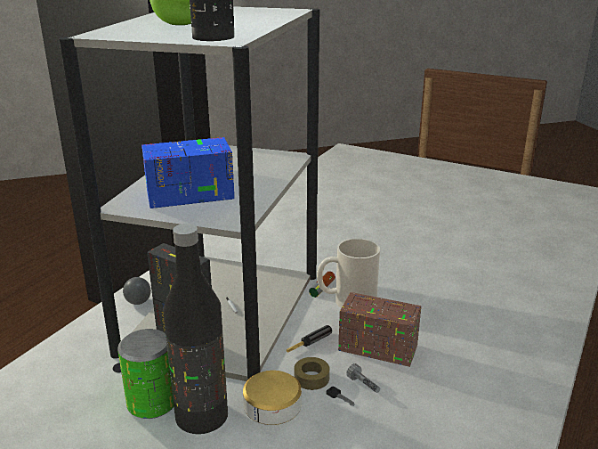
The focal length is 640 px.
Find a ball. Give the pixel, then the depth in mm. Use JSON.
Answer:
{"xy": [136, 290], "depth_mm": 1151}

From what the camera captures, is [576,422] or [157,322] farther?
[576,422]

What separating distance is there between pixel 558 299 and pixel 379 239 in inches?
15.32

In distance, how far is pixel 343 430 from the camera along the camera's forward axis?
2.939 ft

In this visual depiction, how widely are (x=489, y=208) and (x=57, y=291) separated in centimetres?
178.1

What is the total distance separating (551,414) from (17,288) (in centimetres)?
224.6

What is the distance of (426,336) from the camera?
1.09 metres

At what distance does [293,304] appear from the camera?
1163 millimetres

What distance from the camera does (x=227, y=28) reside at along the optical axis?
31.44 inches

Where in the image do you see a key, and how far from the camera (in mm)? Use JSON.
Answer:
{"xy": [337, 394], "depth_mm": 958}

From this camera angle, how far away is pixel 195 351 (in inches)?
32.53

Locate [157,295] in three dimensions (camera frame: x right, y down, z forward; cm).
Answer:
(-23.1, 11.5, 103.6)

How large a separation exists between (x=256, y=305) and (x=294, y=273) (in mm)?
351

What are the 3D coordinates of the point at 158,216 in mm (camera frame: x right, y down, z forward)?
(-202, -11, 917)

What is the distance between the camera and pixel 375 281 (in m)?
1.15

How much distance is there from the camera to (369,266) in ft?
3.67

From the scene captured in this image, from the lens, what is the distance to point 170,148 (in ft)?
3.12

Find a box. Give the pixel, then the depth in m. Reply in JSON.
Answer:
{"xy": [379, 328], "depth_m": 1.009}

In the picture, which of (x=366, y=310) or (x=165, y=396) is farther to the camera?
(x=366, y=310)

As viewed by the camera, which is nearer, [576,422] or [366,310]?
[366,310]
